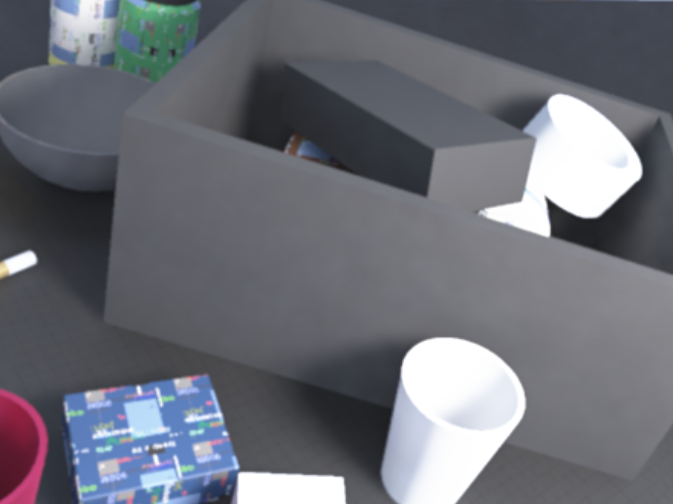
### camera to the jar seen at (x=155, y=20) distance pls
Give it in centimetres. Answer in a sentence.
From where the picture was taken, the jar seen at (x=155, y=20) is about 76 centimeters away.

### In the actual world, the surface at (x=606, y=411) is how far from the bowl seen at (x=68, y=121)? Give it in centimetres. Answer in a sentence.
The straight-line distance between the surface at (x=606, y=411) and the bowl seen at (x=68, y=121) is 53 centimeters.

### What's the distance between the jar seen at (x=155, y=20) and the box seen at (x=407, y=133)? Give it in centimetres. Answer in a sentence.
The straight-line distance between the jar seen at (x=155, y=20) and the box seen at (x=407, y=133) is 36 centimeters.

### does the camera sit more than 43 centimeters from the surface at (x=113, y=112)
yes

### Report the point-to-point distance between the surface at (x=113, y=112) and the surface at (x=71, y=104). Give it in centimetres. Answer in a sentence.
Measured point to point, the surface at (x=113, y=112) and the surface at (x=71, y=104) are 4 centimeters apart.

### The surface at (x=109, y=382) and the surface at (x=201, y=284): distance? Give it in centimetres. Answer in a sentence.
The surface at (x=109, y=382) and the surface at (x=201, y=284) are 9 centimeters apart.

